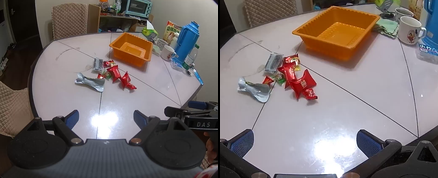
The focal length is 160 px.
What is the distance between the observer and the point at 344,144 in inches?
12.07

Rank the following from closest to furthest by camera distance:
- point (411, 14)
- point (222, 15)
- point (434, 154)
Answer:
point (434, 154) < point (411, 14) < point (222, 15)

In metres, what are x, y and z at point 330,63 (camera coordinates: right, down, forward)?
(0.005, -0.077, 0.469)

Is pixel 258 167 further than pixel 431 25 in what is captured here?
No

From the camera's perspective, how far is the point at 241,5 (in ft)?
3.937

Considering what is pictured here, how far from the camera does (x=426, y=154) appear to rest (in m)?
0.074

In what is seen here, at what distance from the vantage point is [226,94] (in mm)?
405

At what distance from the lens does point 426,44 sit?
1.717 ft

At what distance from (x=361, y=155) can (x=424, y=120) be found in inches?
7.19

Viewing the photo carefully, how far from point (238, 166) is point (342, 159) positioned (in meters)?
0.261

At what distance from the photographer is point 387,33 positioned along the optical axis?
0.558 meters

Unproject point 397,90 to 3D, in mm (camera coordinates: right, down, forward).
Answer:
(182, 4, 392)

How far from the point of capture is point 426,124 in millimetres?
322

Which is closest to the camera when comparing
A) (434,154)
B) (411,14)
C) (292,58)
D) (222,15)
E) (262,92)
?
(434,154)

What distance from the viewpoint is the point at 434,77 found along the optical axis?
1.372 feet

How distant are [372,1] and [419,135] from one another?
4.324ft

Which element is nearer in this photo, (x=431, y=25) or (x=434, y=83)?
(x=434, y=83)

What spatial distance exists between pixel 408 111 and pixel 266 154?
340 mm

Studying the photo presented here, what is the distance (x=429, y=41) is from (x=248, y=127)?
67.6 centimetres

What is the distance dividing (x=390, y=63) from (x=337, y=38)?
213 millimetres

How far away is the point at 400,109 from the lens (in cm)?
35.5

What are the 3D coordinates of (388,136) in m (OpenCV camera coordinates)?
(0.130, 0.099, 0.313)

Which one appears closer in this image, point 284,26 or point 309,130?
point 309,130
